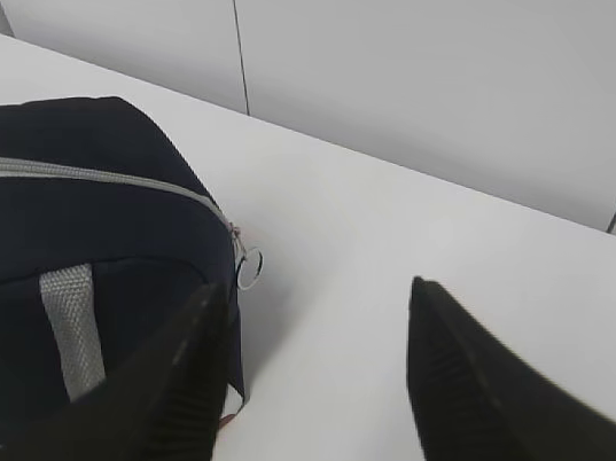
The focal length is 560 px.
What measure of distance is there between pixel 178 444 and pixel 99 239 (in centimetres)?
18.4

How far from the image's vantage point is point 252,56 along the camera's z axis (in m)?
0.614

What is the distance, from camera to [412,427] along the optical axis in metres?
0.387

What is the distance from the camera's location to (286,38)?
572 mm

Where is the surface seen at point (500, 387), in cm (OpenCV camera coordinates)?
(2.7, 2.2, 7.9)

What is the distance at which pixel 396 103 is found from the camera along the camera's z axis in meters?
0.549

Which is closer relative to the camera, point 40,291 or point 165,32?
point 40,291

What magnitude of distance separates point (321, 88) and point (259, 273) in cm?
22.4

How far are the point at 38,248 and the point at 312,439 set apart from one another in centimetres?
22.7

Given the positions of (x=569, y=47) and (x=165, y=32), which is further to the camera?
(x=165, y=32)

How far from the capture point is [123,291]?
9.91 inches

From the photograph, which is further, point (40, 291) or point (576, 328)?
point (576, 328)

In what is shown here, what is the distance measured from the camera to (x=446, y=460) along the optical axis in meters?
0.094

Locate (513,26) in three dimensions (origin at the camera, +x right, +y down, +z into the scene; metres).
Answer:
(0.161, -0.160, 0.434)

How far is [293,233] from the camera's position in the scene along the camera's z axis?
0.509m

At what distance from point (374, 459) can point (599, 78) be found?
32.5cm

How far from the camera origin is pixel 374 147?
1.993 feet
